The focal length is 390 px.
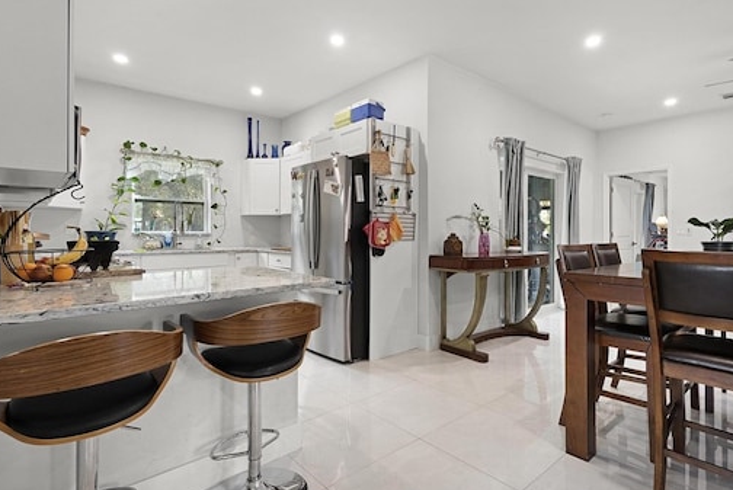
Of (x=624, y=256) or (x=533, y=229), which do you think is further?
(x=624, y=256)

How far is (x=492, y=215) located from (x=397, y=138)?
161 centimetres

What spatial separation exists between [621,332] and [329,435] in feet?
5.53

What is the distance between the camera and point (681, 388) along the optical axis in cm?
185

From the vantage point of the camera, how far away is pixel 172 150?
4961mm

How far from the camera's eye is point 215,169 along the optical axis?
5.32 m

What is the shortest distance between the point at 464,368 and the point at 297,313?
224 centimetres

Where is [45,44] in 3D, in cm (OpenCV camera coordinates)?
(-116, -73, 142)

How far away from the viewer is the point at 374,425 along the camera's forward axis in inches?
94.0

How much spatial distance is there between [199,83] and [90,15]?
1420 mm

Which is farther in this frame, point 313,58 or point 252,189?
point 252,189

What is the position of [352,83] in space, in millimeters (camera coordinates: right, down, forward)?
(-154, -1876, 4495)

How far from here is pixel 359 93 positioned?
14.9 feet

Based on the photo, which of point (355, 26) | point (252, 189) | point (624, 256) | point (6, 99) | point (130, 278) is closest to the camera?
point (6, 99)

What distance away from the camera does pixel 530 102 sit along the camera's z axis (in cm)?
501

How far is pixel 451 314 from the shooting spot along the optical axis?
13.3 ft

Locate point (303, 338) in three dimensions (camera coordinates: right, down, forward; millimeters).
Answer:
(-279, 412, 1753)

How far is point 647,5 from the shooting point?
289 centimetres

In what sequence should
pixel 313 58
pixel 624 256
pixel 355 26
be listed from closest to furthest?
pixel 355 26
pixel 313 58
pixel 624 256

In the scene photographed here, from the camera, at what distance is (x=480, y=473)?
1.89m

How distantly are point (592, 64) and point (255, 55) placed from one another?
341 cm

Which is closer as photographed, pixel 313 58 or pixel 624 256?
pixel 313 58

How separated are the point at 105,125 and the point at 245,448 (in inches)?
166
